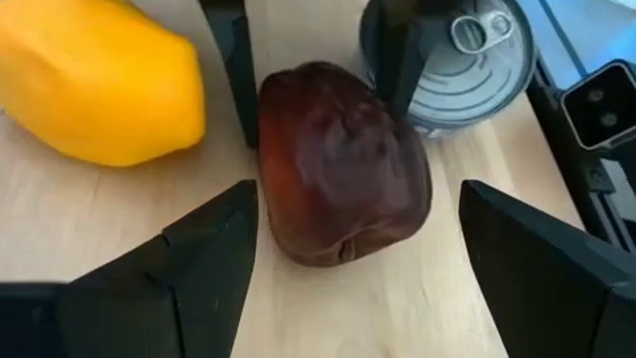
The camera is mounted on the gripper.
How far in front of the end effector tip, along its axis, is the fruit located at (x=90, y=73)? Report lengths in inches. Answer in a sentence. Depth-wise, along the approach, the fruit located at (x=90, y=73) lies in front of the fingers by 1.8 in.
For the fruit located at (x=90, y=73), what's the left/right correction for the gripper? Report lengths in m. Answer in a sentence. Lining my fingers up with the fruit located at (x=90, y=73) takes a sideways move of 0.087 m left.
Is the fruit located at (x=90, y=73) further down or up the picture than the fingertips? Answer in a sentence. In the picture, the fruit located at (x=90, y=73) appears further up.
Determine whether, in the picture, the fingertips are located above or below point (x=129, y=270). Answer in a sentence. In the picture, the fingertips are above point (x=129, y=270).
